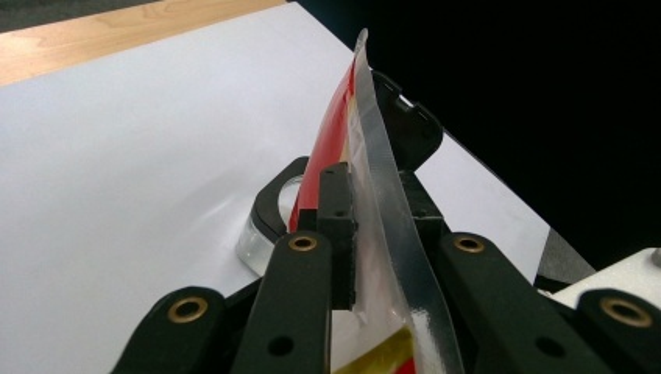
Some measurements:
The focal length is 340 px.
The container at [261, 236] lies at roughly 0.23 m from the camera.
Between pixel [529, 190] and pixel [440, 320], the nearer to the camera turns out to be pixel [440, 320].
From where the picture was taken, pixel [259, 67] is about 0.41 m away.
